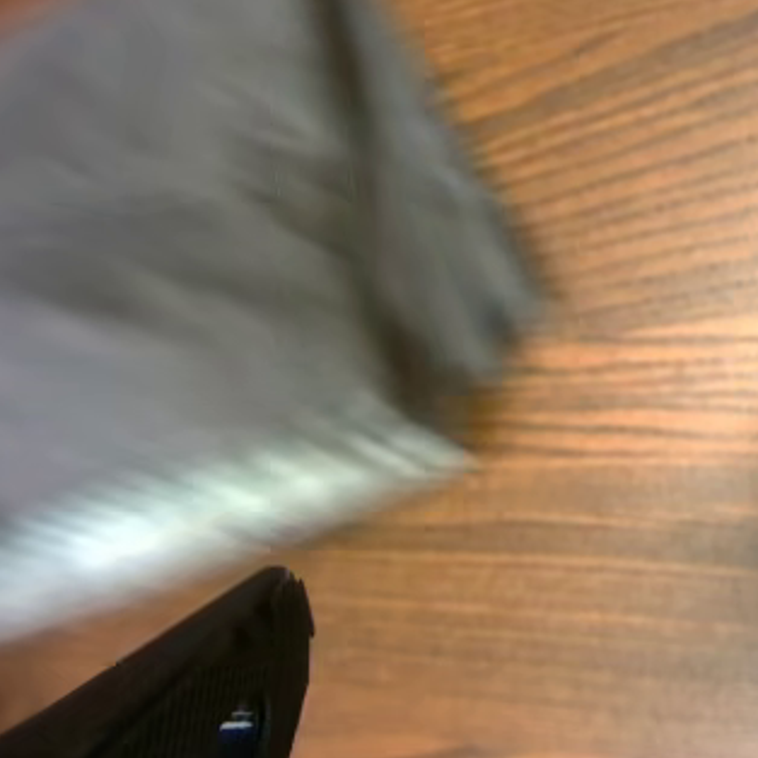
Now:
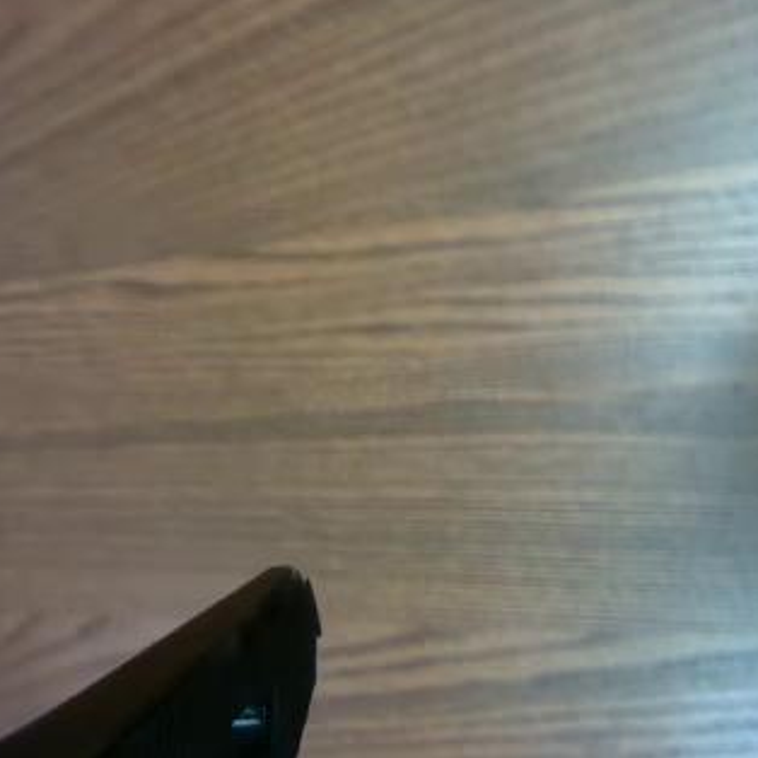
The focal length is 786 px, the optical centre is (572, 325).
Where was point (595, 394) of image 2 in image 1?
[645, 521]
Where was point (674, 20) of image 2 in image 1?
[729, 180]
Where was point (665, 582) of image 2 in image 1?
[708, 713]
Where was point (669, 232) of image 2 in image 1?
[721, 372]
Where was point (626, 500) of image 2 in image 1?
[672, 628]
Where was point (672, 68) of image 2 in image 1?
[726, 223]
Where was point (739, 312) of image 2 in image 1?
out of view
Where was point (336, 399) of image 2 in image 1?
[396, 512]
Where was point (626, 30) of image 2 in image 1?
[684, 186]
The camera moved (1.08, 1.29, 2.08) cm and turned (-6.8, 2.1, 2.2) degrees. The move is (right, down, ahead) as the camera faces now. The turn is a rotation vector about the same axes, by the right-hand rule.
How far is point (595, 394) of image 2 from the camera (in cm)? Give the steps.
Same point in image 1: (645, 521)
Lens distortion: small
Without the rotation = (645, 521) rotated by (6.8, -2.1, -2.2) degrees = (620, 422)
Shift in y = 422 − 394 = 28 px
Pixels from centre = 422 − 325 = 97 px
Depth = (focal length × move down − pixels from centre × move ahead) ÷ shift = (786 × 1.29 − 97 × 2.08) ÷ 28 = (1013.94 − 201.76) ÷ 28 = 812.18 ÷ 28 = 29.0 cm
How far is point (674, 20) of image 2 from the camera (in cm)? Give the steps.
Same point in image 1: (729, 180)
Lens distortion: small
Without the rotation = (729, 180) rotated by (6.8, -2.1, -2.2) degrees = (696, 77)
Shift in y = 77 − 20 = 57 px
Pixels from centre = 77 − 325 = -248 px
Depth = (focal length × move down − pixels from centre × move ahead) ÷ shift = (786 × 1.29 − (-248) × 2.08) ÷ 57 = (1013.94 − (-515.84)) ÷ 57 = 1529.78 ÷ 57 = 26.8 cm
